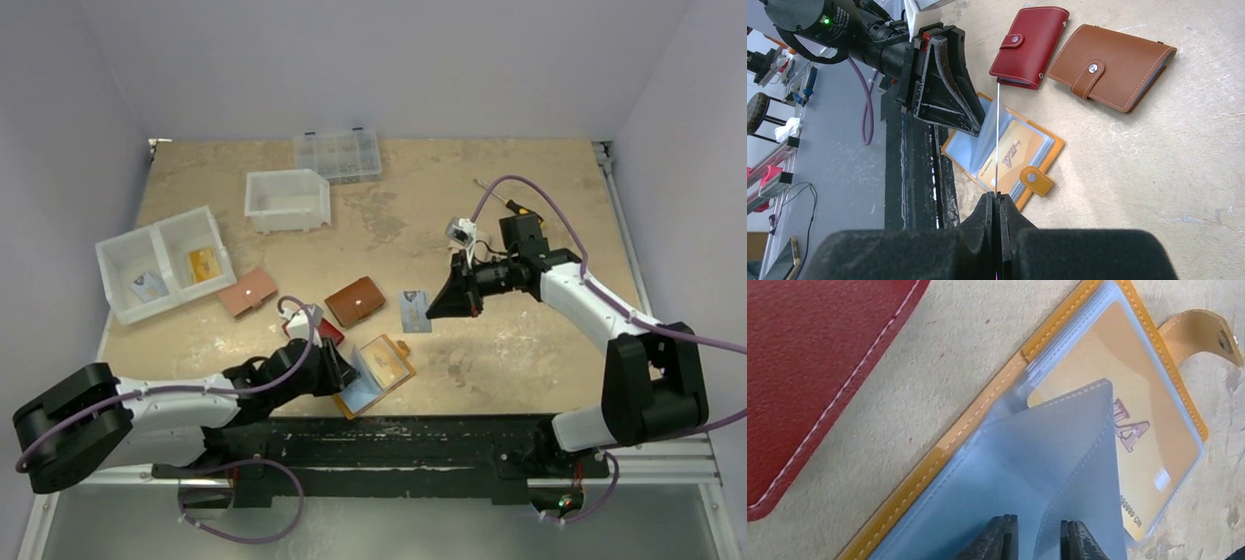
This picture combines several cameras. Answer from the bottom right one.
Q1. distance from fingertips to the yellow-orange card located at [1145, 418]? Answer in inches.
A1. 3 inches

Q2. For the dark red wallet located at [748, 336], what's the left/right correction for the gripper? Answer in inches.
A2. left 2 inches

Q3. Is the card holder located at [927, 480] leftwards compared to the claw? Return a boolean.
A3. true

